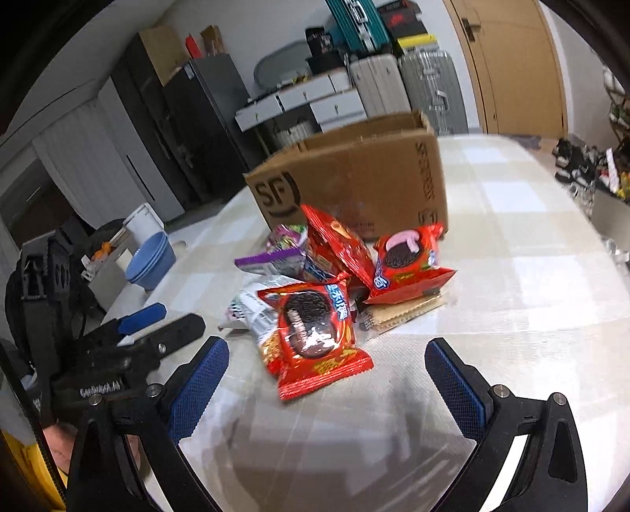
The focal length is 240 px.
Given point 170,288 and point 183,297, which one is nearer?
point 183,297

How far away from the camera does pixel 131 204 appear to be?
2.772 m

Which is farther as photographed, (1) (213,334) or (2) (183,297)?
(2) (183,297)

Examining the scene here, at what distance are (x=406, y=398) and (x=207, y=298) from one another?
305mm

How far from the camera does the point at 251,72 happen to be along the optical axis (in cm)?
180.3

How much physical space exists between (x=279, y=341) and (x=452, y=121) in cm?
185.1

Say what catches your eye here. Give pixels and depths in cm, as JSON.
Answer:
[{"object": "SF cardboard box", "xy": [354, 184], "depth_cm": 23.1}]

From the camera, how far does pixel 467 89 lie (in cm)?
141.8

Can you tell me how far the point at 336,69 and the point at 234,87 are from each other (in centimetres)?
120.5

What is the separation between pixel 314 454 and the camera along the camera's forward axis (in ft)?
0.457

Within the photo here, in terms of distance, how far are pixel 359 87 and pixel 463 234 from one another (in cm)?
174.3

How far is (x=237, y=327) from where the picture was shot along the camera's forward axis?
236mm

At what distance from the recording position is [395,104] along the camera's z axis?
1394 millimetres

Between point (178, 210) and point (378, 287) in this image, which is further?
point (178, 210)

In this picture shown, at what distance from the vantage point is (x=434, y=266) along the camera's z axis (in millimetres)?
165

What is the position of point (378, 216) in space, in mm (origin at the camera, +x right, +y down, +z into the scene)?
(55, -60, 248)

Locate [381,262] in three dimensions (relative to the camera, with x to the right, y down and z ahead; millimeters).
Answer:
(44, -8, 192)

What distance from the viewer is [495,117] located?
151.0cm
